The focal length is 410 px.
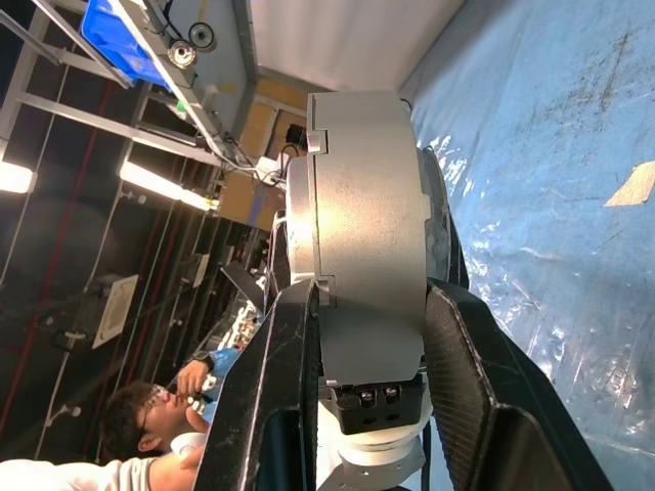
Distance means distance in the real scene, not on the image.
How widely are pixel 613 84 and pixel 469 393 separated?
31.9cm

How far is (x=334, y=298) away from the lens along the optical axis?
0.305 feet

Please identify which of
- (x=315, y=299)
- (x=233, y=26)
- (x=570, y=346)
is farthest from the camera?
(x=233, y=26)

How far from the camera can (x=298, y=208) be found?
98 mm

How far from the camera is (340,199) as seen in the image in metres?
0.094

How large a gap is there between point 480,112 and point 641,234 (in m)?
0.351

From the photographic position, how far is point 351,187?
94mm

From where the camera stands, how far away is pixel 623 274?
0.223m

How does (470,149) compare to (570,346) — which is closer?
(570,346)

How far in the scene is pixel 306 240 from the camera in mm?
96

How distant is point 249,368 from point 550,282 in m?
0.272

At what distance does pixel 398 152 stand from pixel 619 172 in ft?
0.759

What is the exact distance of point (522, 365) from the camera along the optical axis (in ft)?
0.216

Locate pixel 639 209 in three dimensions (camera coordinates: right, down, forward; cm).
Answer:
(18.1, -2.1, 22.8)

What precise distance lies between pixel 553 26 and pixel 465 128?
173 millimetres

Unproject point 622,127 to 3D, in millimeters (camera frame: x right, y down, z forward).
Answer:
(198, -79, 263)

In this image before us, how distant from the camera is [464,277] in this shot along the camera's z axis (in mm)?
129

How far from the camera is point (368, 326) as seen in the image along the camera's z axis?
9.6cm

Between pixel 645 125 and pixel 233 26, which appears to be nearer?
pixel 645 125

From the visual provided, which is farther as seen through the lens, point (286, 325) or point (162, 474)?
point (162, 474)

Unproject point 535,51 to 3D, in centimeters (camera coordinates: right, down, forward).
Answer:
(22.6, -20.7, 42.3)

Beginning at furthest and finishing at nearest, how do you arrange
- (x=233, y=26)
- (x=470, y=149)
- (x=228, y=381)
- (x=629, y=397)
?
(x=233, y=26)
(x=470, y=149)
(x=629, y=397)
(x=228, y=381)

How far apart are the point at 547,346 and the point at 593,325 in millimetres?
36
